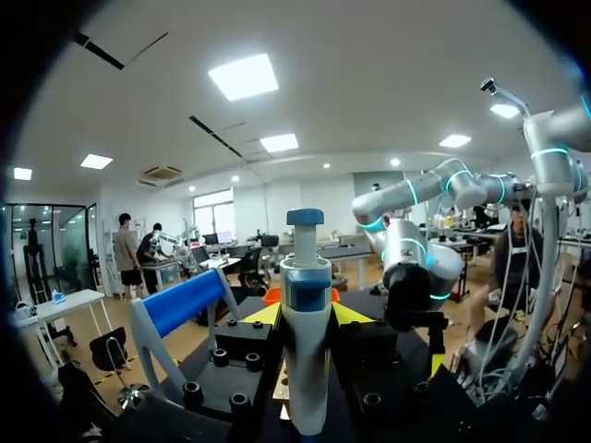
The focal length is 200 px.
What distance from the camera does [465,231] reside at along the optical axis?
2.861m

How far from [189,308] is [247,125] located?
281.9 centimetres

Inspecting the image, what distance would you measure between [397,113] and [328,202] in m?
3.271

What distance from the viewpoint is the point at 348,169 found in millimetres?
5080

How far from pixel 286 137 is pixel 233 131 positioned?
3.064 ft

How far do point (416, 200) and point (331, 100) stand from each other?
2139 mm

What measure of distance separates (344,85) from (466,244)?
2.342m

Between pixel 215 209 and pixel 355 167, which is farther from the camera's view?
pixel 215 209

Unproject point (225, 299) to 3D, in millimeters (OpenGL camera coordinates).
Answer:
(-208, -179, -463)

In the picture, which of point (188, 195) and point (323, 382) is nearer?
point (323, 382)

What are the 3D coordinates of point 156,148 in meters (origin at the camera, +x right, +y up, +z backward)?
(-2.402, 1.345, -2.278)

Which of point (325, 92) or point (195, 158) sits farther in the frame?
point (195, 158)

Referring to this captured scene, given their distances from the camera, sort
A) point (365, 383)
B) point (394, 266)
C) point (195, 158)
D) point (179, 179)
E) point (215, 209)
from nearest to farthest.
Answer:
point (365, 383), point (394, 266), point (195, 158), point (179, 179), point (215, 209)

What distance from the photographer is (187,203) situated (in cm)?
563.5

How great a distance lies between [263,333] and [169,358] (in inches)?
10.77

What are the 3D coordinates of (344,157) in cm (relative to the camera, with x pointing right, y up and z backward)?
(90.0, 167.9, -417.7)

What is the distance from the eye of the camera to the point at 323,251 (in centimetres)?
248.0

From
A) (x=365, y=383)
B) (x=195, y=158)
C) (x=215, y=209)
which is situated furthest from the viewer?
(x=215, y=209)

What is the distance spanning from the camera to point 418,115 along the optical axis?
7.691ft

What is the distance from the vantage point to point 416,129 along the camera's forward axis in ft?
9.337

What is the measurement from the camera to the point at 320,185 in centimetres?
538.7

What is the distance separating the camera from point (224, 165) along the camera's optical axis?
3946mm

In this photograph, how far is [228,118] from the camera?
2184 millimetres
